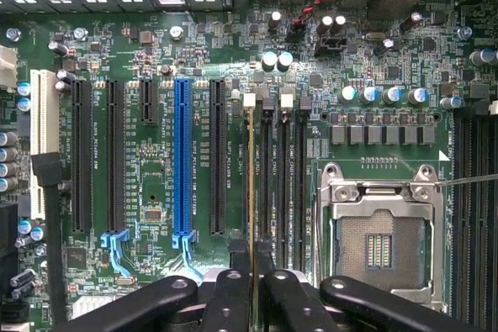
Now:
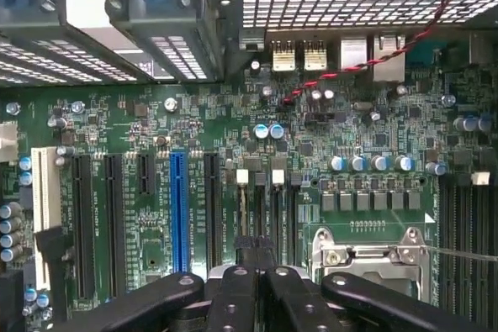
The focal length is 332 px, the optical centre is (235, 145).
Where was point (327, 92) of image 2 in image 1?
[339, 18]
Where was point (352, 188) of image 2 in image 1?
[362, 122]
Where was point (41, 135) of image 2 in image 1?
[42, 62]
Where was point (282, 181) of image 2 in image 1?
[290, 108]
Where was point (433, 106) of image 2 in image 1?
[448, 39]
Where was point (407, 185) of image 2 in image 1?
[420, 120]
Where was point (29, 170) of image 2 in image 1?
[28, 95]
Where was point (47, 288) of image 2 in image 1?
[42, 218]
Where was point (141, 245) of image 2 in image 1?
[141, 179]
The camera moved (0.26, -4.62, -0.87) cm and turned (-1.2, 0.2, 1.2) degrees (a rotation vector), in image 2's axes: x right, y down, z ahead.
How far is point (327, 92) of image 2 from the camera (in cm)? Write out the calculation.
In image 1: (339, 18)
Lens distortion: small
Without the rotation = (339, 18) rotated by (1.2, -0.2, -1.2) degrees = (336, 8)
Shift in y = 8 - 92 = -84 px
Pixels from centre = 8 - 145 = -137 px
Depth = (focal length * move down - pixels from centre * move ahead) / shift = (332 * (-4.62) - (-137) * (-0.87)) / (-84) = (-1533.84 - 119.19) / (-84) = -1653.03 / (-84) = 19.7 cm
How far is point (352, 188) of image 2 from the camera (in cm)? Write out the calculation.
In image 1: (362, 122)
Lens distortion: small
Without the rotation = (362, 122) rotated by (1.2, -0.2, -1.2) degrees = (360, 112)
Shift in y = 112 - 188 = -76 px
Pixels from centre = 112 - 145 = -33 px
Depth = (focal length * move down - pixels from centre * move ahead) / shift = (332 * (-4.62) - (-33) * (-0.87)) / (-76) = (-1533.84 - 28.71) / (-76) = -1562.55 / (-76) = 20.6 cm
